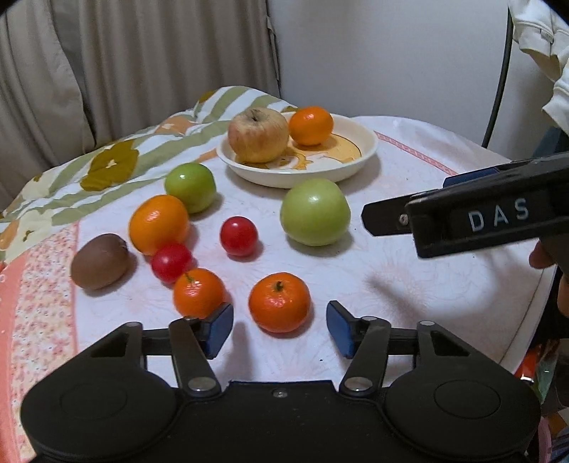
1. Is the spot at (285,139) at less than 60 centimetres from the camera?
yep
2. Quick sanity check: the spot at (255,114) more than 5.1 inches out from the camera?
yep
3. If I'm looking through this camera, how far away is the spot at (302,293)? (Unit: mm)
157 millimetres
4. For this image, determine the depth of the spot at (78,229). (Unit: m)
0.272 metres
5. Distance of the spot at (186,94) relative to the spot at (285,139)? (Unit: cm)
118.6 centimetres
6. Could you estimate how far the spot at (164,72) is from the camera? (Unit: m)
1.004 metres
